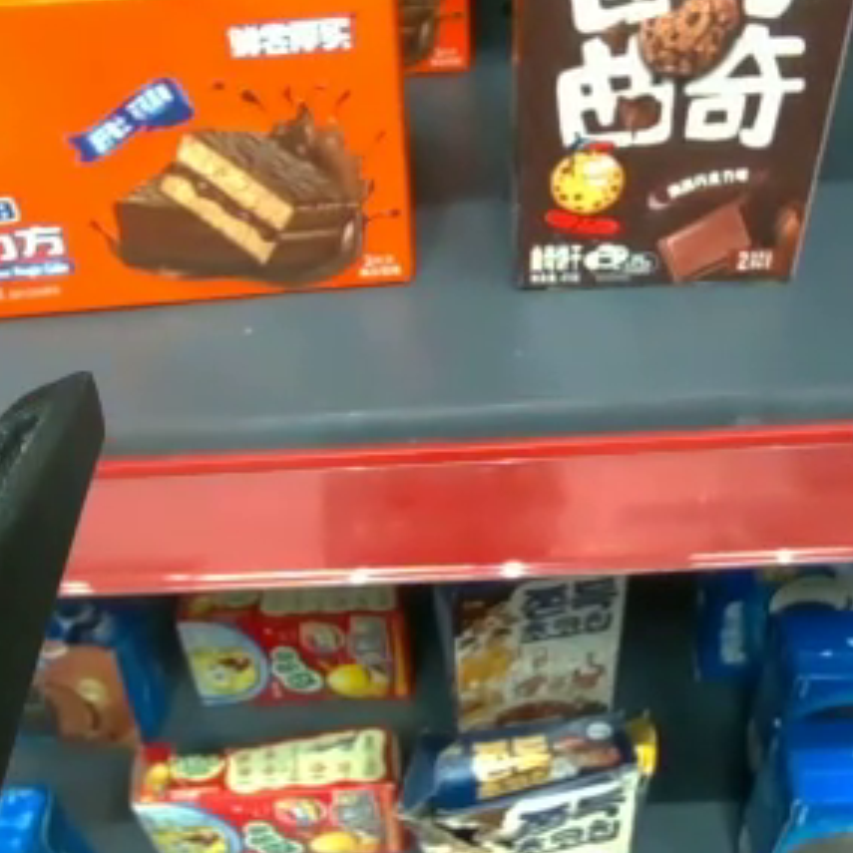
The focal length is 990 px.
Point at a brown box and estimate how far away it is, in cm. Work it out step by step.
Position in the image: (695, 82)
Edges: (516, 103), (833, 103)
Apparent size = 833 - 516 = 317 px
Physical size ≈ 9.1 cm
Depth = focal length * physical size / apparent size = 990 * 9.1 / 317 = 28.4 cm
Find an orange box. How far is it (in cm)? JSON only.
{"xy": [94, 121], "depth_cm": 28.7}
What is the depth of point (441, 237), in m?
0.354
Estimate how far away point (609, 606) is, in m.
0.587
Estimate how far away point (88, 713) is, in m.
0.664
